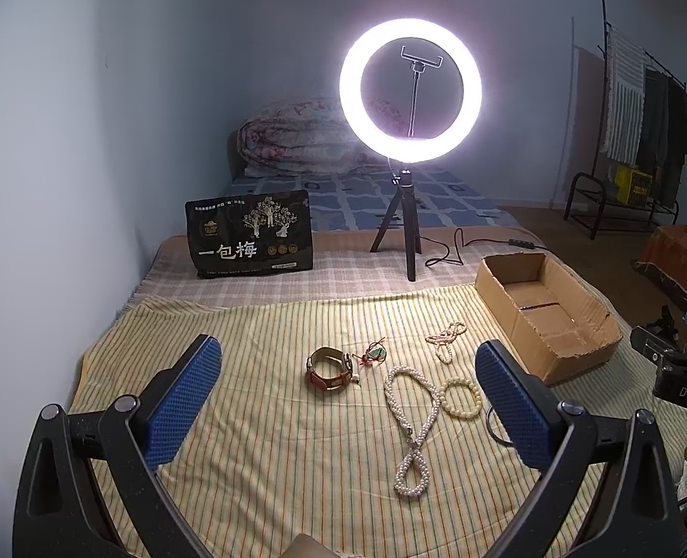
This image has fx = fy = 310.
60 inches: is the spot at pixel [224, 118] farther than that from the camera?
no

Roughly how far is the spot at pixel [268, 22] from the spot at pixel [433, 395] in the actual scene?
It's about 68.8 inches.

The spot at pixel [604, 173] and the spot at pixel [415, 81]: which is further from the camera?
That's the spot at pixel [604, 173].

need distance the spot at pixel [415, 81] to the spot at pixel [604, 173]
About 95.2 inches apart.

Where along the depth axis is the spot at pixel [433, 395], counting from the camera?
13.6 inches.

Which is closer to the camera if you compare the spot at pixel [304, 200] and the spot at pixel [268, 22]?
The spot at pixel [304, 200] is the nearer one.

